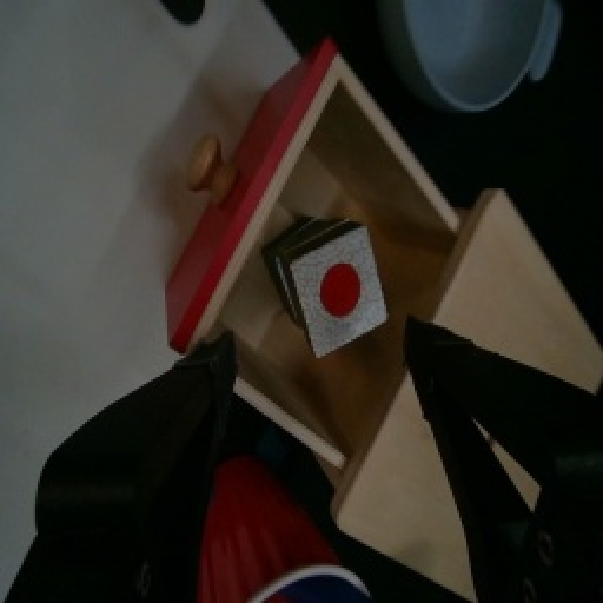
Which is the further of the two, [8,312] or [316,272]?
[8,312]

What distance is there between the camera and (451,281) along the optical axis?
196mm

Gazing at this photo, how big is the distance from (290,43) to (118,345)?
0.184 metres

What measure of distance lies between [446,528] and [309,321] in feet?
0.452

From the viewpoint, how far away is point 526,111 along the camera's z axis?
345 millimetres

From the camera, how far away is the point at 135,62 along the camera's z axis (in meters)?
0.209

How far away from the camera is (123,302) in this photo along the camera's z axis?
9.01 inches

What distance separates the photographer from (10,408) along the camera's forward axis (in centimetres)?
21.3

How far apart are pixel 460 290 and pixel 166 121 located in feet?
0.612

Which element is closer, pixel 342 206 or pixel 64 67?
pixel 64 67

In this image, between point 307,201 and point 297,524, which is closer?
point 297,524

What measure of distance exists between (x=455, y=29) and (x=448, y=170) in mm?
82

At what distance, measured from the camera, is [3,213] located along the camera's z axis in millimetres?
196

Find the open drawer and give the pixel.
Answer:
[399,189]

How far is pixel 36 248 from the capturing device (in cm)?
20.5

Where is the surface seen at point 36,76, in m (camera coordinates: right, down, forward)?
(-0.141, -0.089, 0.192)

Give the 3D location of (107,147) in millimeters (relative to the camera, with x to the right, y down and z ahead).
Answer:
(-114, -67, 211)

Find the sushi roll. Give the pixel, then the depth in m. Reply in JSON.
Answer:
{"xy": [328, 288], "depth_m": 0.181}

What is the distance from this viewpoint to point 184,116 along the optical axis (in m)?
0.225
